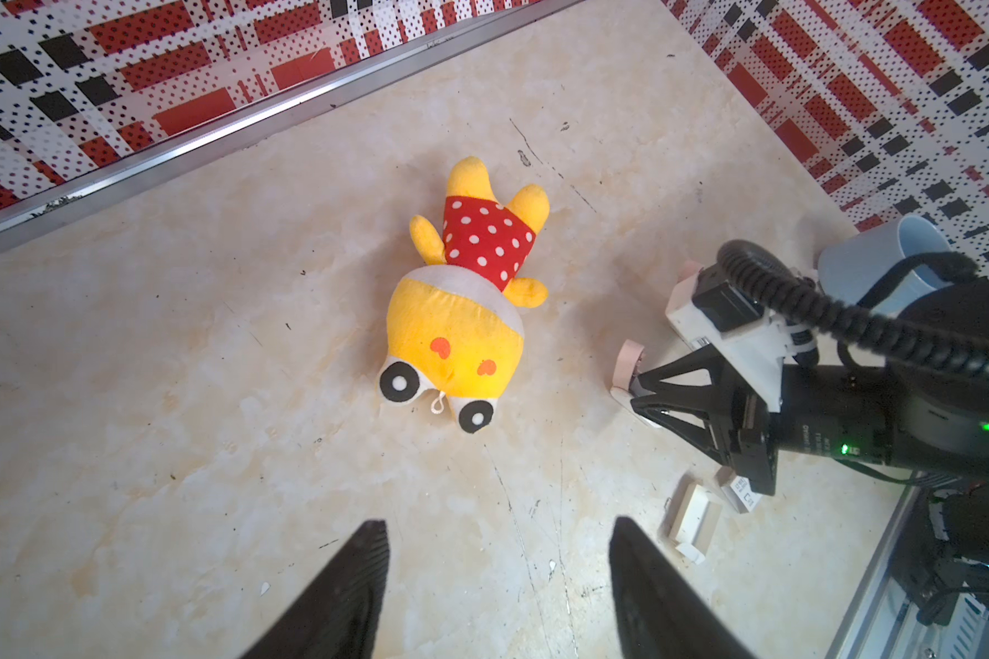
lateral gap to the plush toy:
Left by 1 inch
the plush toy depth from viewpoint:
11 inches
